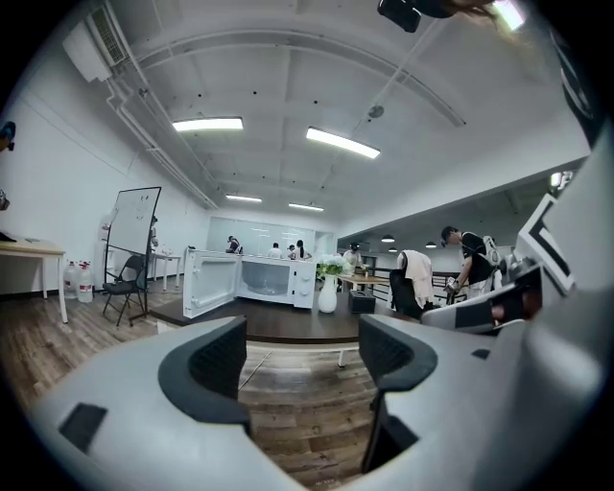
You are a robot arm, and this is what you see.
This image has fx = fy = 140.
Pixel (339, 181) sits 4.54 metres from the camera.
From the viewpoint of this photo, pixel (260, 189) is 5.42 metres away.
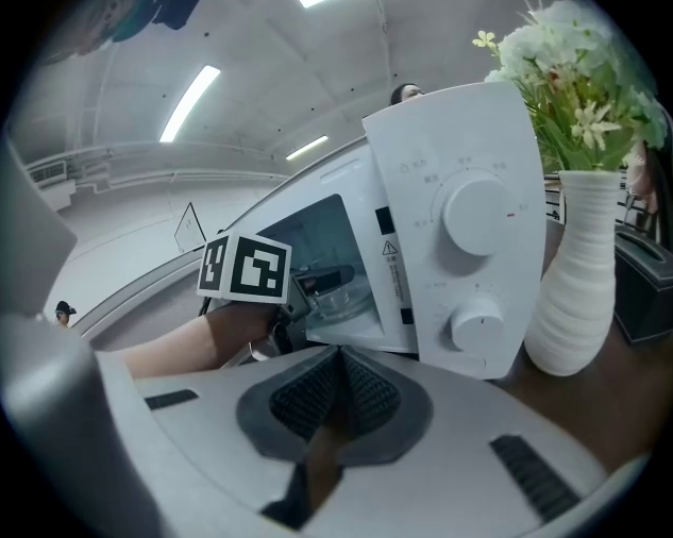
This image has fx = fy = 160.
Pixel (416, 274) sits 0.10 metres from the camera.
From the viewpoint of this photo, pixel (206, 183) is 2.76 metres away.
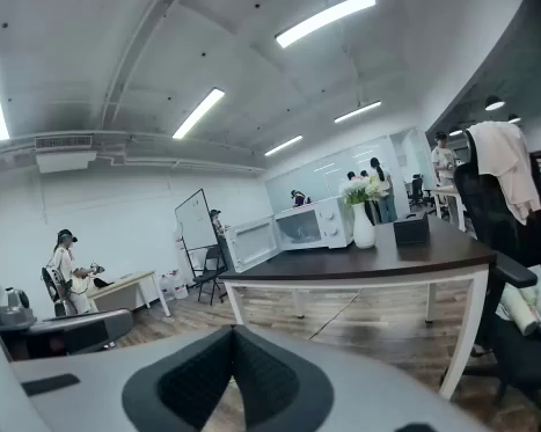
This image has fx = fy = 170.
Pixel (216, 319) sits 1.84 metres from the camera.
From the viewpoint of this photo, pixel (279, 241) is 1.14 metres away.
